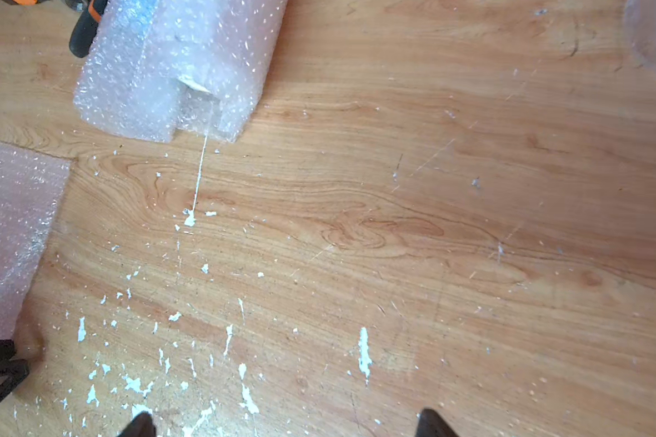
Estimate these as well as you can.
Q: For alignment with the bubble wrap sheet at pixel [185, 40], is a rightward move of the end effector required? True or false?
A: false
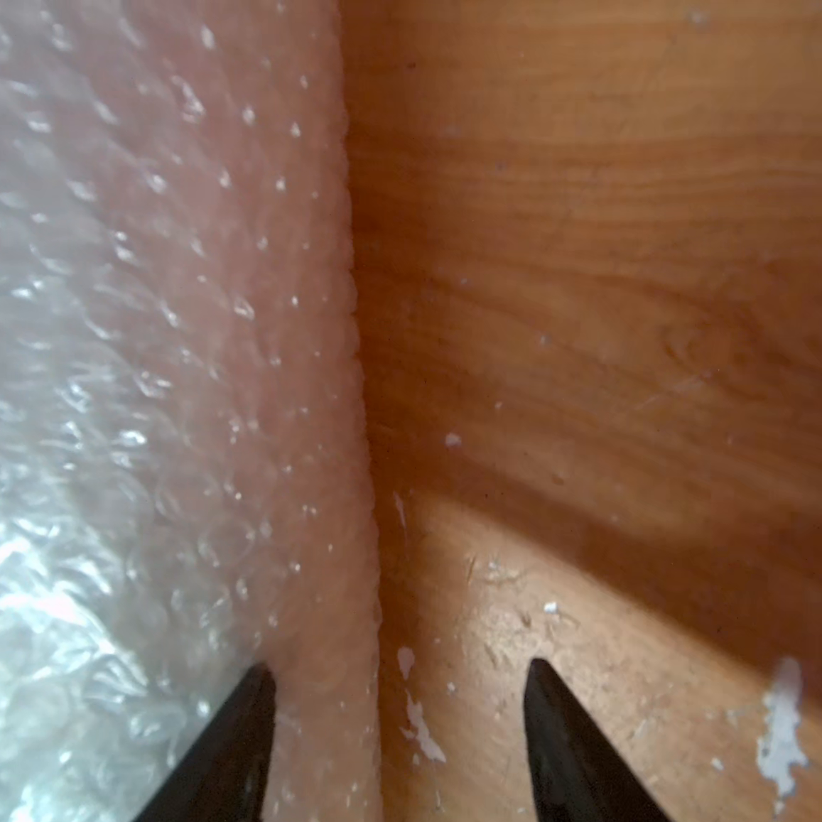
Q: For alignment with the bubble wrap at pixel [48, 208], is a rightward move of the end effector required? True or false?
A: false
